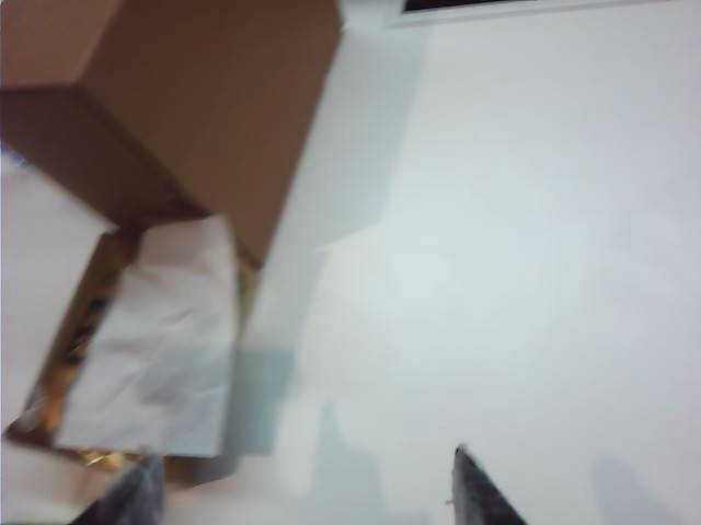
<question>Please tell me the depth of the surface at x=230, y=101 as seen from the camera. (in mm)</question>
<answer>291</answer>
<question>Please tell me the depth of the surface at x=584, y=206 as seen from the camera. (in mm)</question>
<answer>309</answer>
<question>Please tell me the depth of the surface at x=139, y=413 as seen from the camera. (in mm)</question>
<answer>265</answer>
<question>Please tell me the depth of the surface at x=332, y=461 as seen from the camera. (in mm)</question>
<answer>281</answer>
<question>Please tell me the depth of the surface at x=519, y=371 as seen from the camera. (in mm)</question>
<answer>277</answer>
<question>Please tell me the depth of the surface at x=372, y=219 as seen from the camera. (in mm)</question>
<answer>345</answer>
